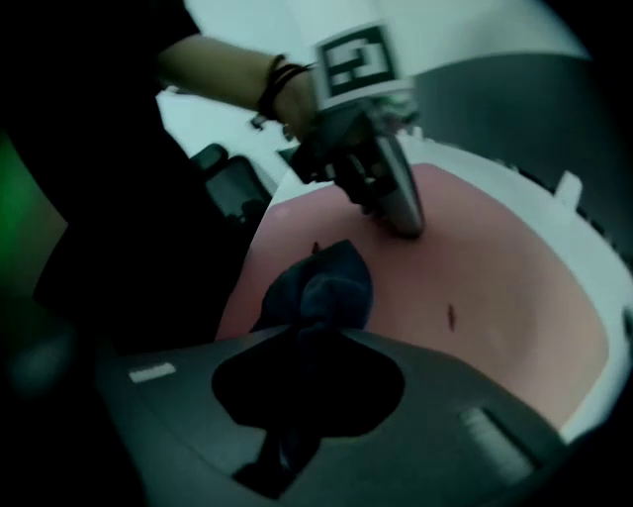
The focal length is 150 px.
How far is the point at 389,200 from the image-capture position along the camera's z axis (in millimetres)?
126

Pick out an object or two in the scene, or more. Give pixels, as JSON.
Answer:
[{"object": "dark blue cloth", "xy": [321, 291]}]

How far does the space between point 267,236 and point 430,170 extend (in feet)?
1.197

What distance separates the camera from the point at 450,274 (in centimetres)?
10.7

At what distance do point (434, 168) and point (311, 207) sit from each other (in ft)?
0.933

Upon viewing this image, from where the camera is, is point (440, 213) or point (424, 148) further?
point (424, 148)

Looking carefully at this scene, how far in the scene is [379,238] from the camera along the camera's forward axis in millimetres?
171

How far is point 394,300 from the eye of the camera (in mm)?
115

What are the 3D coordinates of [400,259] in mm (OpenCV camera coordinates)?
(84, 9, 140)

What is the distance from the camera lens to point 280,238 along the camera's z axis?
254 millimetres

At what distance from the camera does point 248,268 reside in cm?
22.4

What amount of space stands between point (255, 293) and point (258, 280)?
0.069 ft

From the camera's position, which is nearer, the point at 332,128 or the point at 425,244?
the point at 332,128

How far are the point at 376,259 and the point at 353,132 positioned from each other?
4.81 inches

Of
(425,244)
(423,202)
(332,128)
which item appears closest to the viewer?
(332,128)

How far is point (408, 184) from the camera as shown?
4.39 inches

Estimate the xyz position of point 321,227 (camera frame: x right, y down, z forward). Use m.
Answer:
(0.007, -0.037, 0.230)

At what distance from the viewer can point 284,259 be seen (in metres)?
0.207
